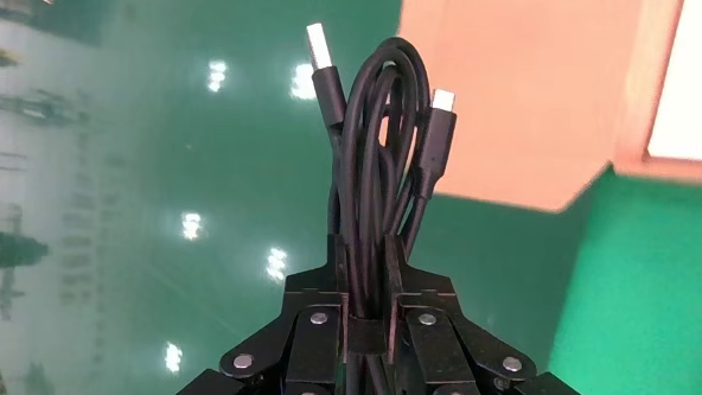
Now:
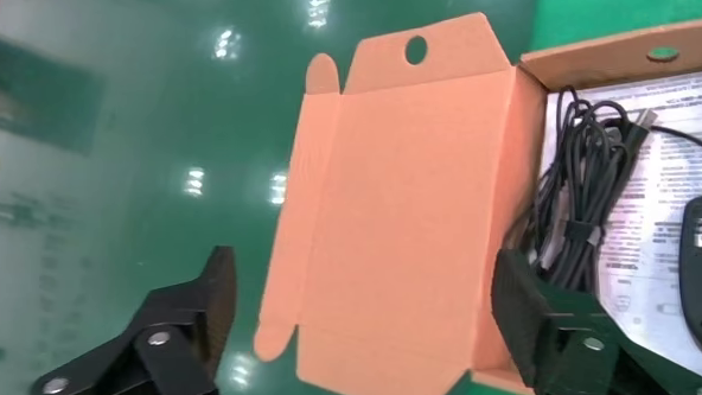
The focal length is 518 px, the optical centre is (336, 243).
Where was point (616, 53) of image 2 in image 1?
out of view
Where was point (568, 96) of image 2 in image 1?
out of view
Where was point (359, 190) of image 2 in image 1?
[481, 7]
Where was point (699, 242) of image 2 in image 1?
out of view
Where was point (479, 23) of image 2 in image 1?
out of view
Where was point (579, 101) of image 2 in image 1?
out of view
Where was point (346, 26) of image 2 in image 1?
out of view
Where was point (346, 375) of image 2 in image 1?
[466, 190]
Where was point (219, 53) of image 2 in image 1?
out of view
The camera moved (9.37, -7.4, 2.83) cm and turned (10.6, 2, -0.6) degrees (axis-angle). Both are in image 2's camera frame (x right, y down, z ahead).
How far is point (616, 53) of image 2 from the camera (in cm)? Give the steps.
Same point in image 1: out of view, so can't triangulate
Estimated depth ≈ 34.2 cm
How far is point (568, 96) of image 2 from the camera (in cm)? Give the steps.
Same point in image 1: out of view, so can't triangulate
Estimated depth ≈ 39.2 cm
